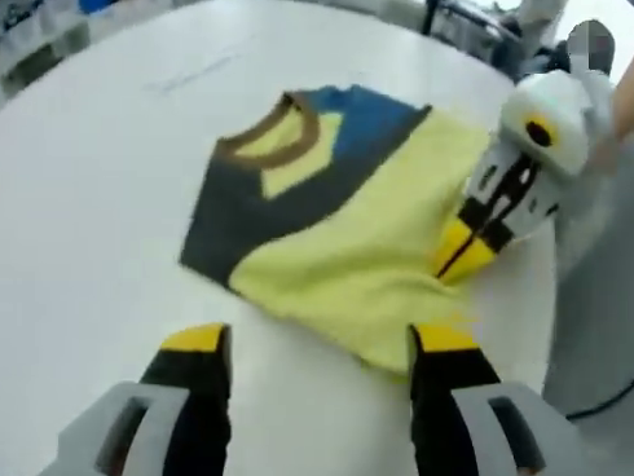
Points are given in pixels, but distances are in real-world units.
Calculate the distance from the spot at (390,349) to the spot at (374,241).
About 7.2 centimeters.

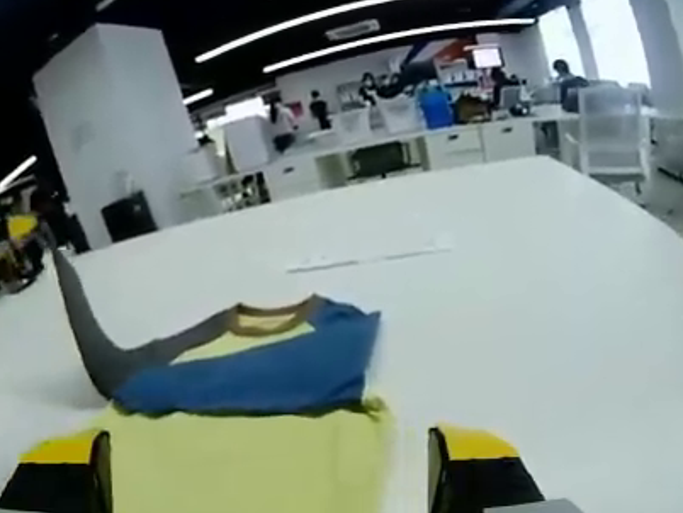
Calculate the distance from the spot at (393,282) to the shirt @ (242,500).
About 36.2 centimeters.

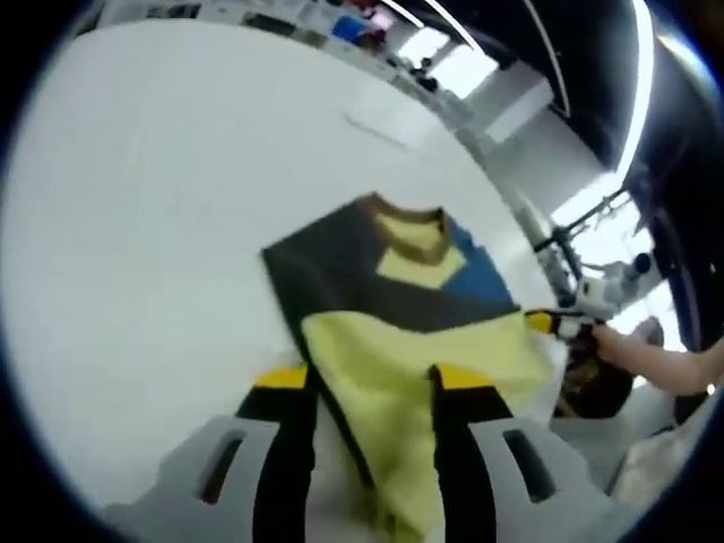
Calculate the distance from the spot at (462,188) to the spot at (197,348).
About 53.7 centimeters.

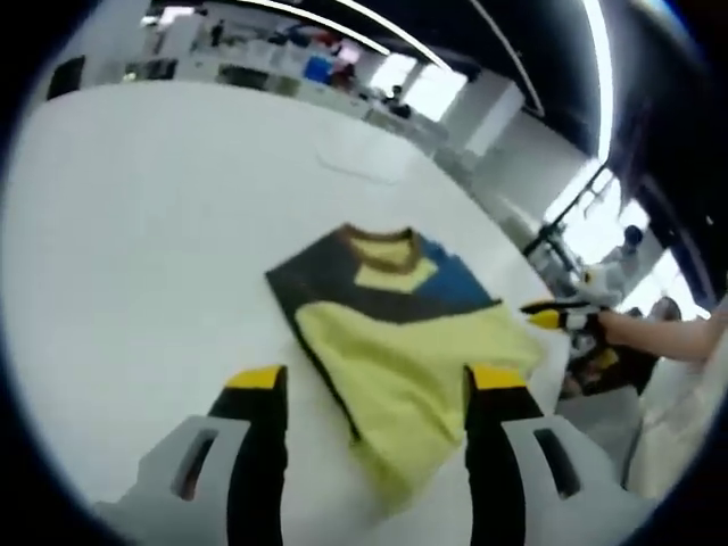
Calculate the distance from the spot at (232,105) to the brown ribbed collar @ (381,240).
About 53.0 centimeters.

